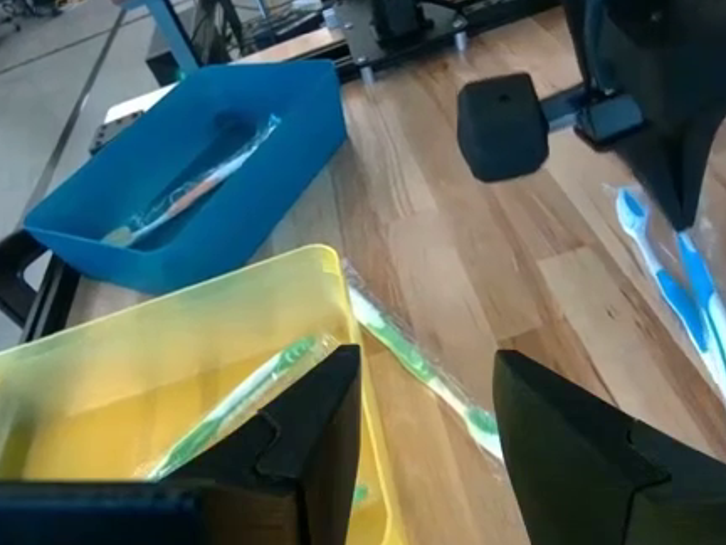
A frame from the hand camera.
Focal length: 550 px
Compute the norm of the vector from pixel <568, 463> to pixel <592, 488>. Give it in metres. Tell me briefly.
Roughly 0.006 m.
Compute the norm of the vector from pixel <384, 56> to pixel <572, 317>. Give it in metres. Tell me briefly.
Somewhere around 0.392 m.
Not the pixel distance, the real one: how far is pixel <88, 58> from pixel <647, 380>? Give it in metres. Tell me briefly.
~4.585 m
Compare pixel <88, 58> with pixel <572, 317>: which one is closer to the camera? Tell me briefly.
Should be pixel <572, 317>.
Need the closer of pixel <384, 56> and pixel <71, 145> to the camera. Tell me briefly.
Pixel <384, 56>, it seems.
